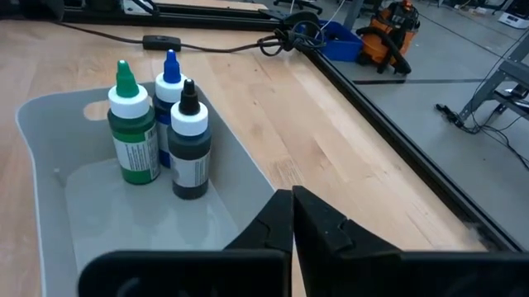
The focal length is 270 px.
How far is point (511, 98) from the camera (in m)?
2.08
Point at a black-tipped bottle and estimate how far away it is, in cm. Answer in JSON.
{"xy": [188, 131], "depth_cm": 20.1}
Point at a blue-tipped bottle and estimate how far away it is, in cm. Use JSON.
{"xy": [169, 78], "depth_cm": 21.2}
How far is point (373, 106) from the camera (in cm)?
42.0
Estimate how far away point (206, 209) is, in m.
0.25
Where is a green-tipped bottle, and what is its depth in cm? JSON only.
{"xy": [131, 111], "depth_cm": 19.9}
